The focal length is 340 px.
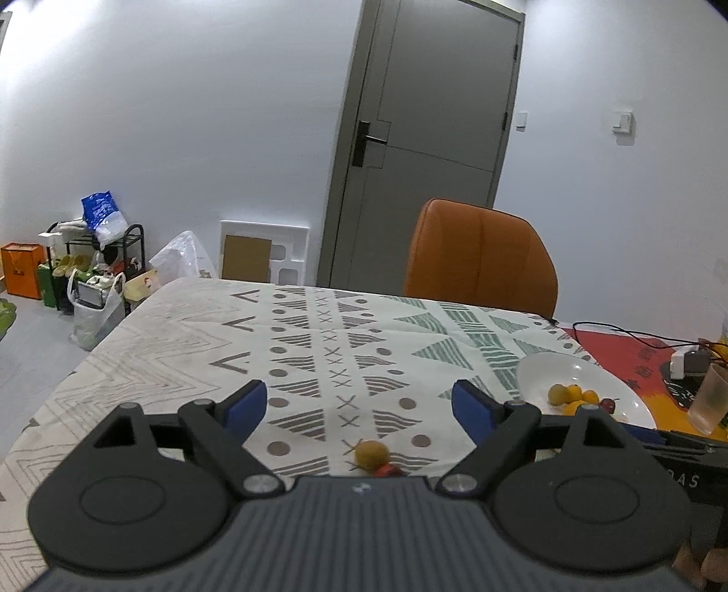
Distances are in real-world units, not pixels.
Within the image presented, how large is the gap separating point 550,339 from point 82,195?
225.1 cm

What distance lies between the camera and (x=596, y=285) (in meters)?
1.001

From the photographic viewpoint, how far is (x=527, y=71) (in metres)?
1.331

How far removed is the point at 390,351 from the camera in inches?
16.23

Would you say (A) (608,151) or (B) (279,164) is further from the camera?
(B) (279,164)

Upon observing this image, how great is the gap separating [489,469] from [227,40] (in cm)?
190.8

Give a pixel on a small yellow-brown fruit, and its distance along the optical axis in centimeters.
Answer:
(372, 454), 24.6 centimeters

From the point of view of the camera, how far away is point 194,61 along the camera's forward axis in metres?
1.230

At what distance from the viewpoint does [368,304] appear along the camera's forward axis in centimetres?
52.9

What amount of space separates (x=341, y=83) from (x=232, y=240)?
960mm

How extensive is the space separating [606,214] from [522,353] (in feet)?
2.916

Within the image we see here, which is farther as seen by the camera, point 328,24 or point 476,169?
point 476,169

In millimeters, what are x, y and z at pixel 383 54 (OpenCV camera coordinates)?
(110, -1242, 1352)

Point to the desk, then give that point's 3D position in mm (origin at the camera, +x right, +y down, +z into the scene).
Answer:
[182, 328], at (-222, 30, 379)

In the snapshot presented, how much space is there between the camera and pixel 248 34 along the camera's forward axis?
1217mm

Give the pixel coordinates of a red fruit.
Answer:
(390, 470)

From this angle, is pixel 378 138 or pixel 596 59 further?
pixel 378 138

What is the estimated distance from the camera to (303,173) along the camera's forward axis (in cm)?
158.2

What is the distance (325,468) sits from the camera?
0.807 feet

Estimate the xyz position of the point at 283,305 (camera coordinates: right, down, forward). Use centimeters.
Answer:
(-11.3, 0.2, 48.1)
